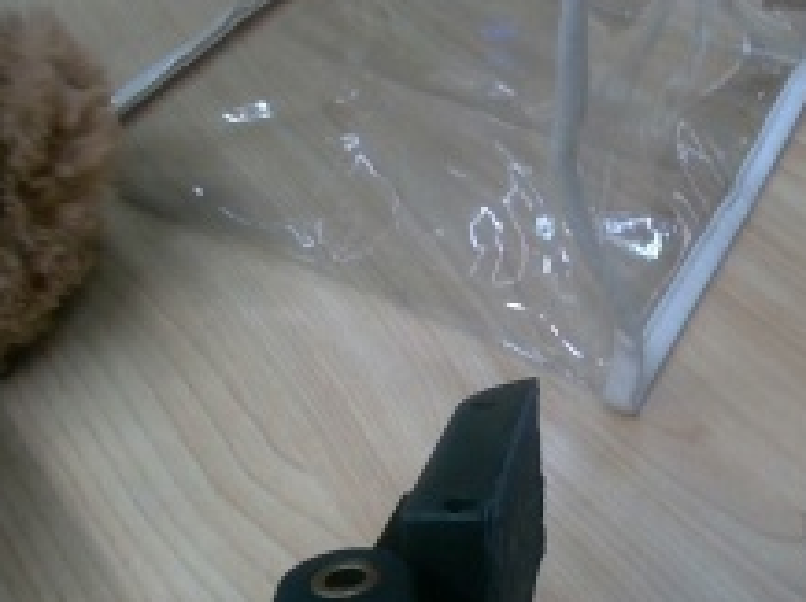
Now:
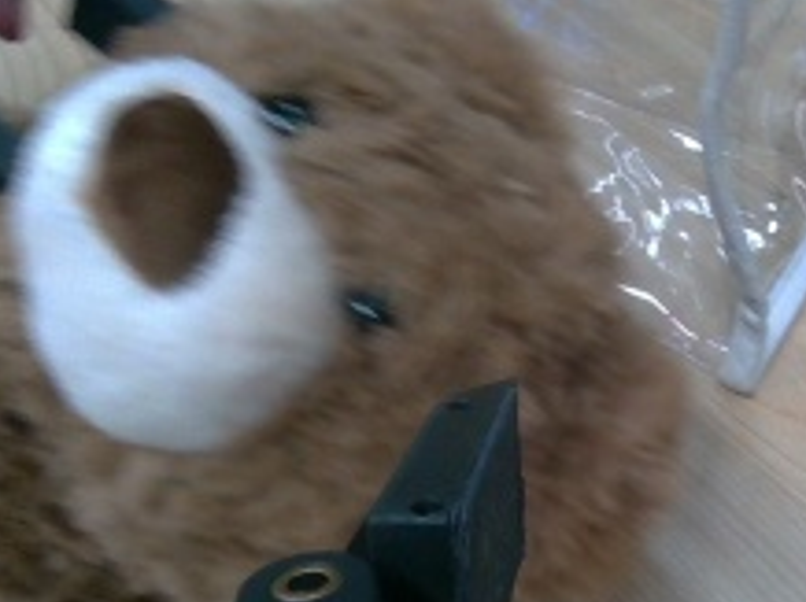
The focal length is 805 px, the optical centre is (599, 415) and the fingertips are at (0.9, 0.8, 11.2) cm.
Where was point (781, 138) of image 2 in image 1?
[662, 152]
